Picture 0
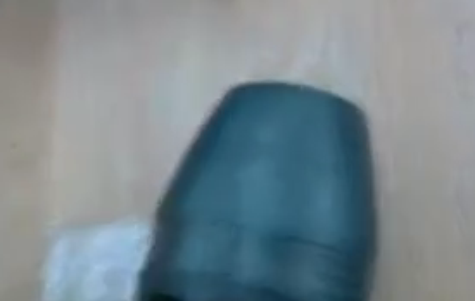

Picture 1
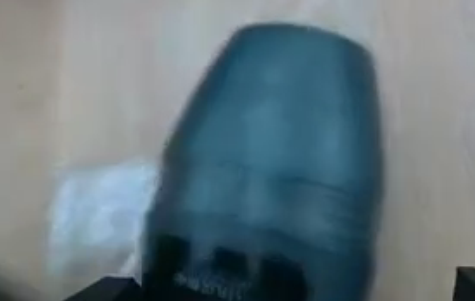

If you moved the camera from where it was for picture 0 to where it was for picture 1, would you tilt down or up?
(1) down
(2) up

1

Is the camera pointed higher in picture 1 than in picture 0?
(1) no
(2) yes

1

